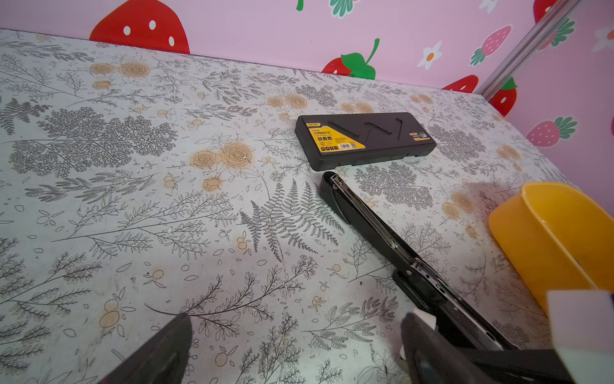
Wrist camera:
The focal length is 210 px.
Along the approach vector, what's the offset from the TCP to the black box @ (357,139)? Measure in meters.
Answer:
0.278m
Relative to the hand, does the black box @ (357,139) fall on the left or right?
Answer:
Right
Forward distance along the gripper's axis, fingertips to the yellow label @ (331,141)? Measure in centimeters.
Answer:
25.7cm
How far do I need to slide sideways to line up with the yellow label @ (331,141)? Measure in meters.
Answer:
0.053m right
